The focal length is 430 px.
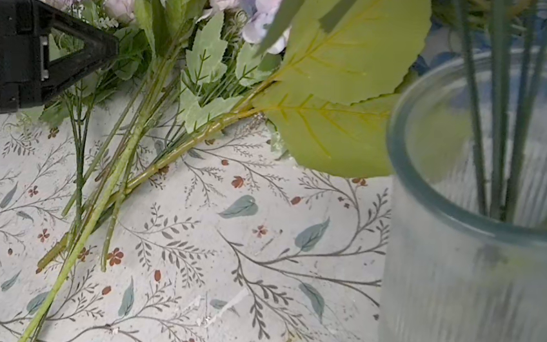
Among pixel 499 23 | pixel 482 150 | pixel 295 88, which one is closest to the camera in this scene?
pixel 499 23

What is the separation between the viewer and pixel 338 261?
355 mm

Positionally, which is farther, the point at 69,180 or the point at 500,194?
the point at 69,180

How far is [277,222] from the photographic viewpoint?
0.378 m

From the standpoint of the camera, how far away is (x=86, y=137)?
1.418 ft

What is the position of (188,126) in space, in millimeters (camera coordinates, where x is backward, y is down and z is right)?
(-403, -39, -79)

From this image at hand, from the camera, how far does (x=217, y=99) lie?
1.334ft

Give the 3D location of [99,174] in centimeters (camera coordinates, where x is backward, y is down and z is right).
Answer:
(-41.9, 0.5, -17.6)

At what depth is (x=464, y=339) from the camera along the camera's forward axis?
0.699ft

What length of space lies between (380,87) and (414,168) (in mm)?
187

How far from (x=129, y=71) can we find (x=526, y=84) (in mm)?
385

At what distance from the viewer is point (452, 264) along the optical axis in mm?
173

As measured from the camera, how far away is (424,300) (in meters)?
0.207

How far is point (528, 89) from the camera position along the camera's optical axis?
16.4 cm

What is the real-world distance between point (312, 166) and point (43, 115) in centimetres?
33.7

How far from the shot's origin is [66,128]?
487mm

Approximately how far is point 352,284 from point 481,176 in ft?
0.586

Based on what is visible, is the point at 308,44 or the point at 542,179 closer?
the point at 542,179

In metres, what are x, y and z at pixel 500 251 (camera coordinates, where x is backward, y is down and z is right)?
(-0.158, 0.020, 0.060)

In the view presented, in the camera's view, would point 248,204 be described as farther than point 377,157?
Yes

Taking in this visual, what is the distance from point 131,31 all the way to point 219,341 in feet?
0.968

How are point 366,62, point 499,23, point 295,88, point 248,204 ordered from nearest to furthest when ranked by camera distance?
1. point 499,23
2. point 366,62
3. point 295,88
4. point 248,204

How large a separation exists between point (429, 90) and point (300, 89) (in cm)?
20.0
